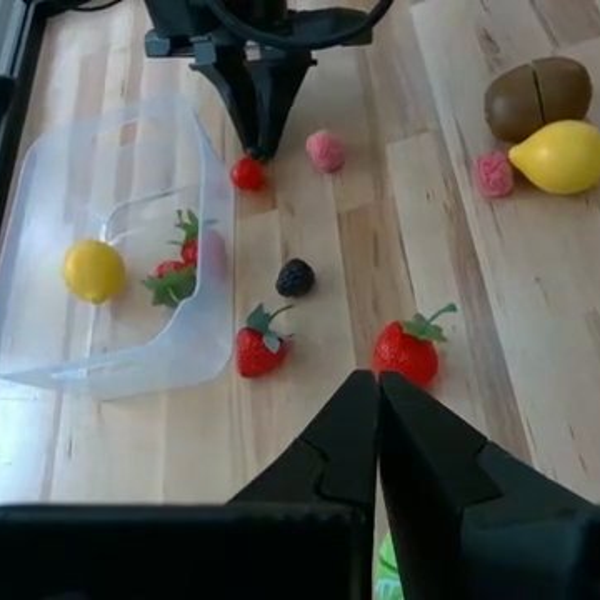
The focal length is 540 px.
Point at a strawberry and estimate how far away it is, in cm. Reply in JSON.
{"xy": [404, 355], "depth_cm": 29.3}
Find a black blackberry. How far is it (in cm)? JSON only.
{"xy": [295, 280], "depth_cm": 35.0}
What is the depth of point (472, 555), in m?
0.057
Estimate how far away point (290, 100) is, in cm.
39.1
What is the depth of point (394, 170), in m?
0.382
